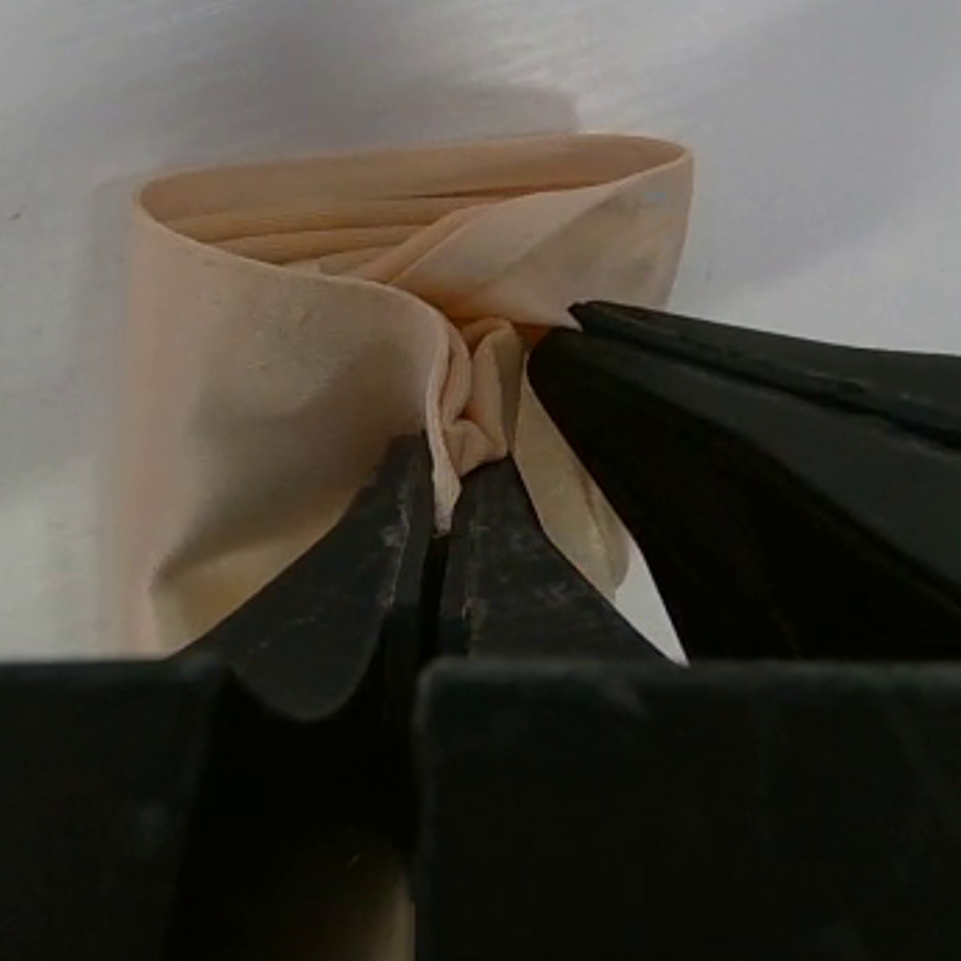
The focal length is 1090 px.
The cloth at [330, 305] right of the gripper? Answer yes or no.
no

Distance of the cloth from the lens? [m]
0.142 m

